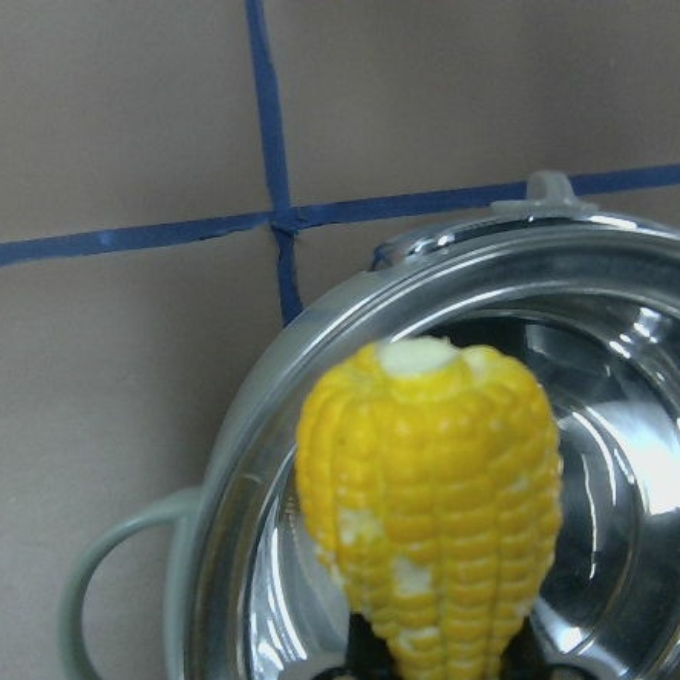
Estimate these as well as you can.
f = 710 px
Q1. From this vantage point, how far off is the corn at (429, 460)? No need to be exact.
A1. 12 centimetres

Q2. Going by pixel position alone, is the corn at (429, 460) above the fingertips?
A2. yes

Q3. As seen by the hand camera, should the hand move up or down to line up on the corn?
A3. up

